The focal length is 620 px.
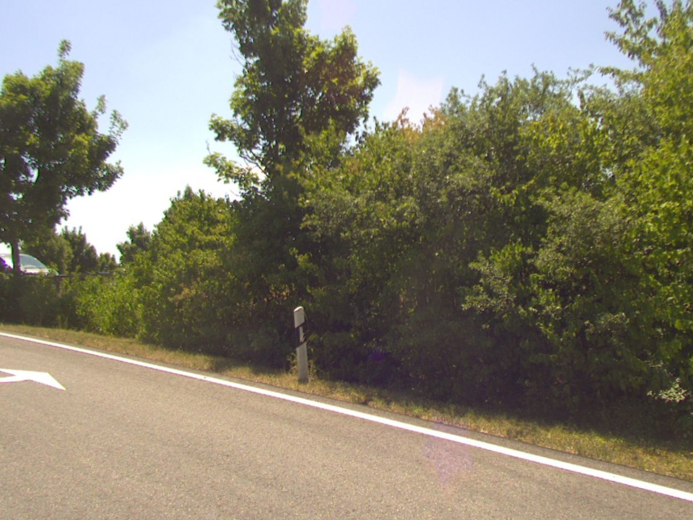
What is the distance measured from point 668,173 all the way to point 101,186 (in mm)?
17529

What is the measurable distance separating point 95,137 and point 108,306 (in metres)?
6.01

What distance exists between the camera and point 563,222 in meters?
7.14

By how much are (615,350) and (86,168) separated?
16.1 meters

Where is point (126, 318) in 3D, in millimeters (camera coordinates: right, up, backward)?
(-5041, -1299, -14315)

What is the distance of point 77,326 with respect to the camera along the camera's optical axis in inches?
622

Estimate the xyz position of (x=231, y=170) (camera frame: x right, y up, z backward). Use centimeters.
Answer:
(-255, 192, -1374)

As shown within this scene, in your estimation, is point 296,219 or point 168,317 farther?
point 168,317

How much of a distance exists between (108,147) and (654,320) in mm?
17324

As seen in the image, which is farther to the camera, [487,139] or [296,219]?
[296,219]

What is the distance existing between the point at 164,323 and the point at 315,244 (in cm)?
412

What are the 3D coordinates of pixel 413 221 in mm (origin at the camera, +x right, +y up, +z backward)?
(809, 449, -7366)

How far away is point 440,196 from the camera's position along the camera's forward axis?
7406 mm

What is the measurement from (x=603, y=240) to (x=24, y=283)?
16464 millimetres

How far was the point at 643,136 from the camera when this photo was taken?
28.4 feet

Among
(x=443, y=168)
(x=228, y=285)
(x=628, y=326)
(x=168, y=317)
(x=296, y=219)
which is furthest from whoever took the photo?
(x=168, y=317)

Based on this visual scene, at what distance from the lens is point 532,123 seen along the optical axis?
8.69 metres

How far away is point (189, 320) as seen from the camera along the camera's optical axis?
479 inches

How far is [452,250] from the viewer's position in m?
8.73

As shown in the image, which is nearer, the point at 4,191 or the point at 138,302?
the point at 138,302

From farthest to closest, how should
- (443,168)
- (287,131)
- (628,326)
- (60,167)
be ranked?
(60,167) > (287,131) > (443,168) > (628,326)

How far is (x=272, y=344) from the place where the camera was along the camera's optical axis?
33.5 feet

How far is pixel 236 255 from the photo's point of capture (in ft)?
33.3
